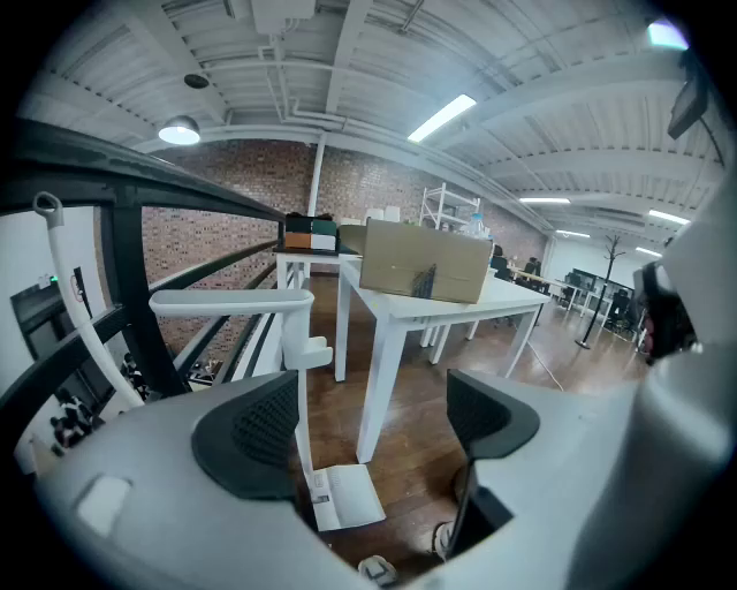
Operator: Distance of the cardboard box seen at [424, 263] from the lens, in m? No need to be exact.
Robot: 0.31 m
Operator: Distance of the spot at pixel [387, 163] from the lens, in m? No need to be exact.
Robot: 2.89 m
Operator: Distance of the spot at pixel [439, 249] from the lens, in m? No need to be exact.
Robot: 0.30 m
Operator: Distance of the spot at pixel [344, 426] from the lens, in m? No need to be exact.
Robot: 0.72 m
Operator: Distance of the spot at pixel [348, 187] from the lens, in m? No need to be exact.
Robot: 2.82 m
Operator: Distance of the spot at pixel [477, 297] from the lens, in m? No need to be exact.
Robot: 0.32 m
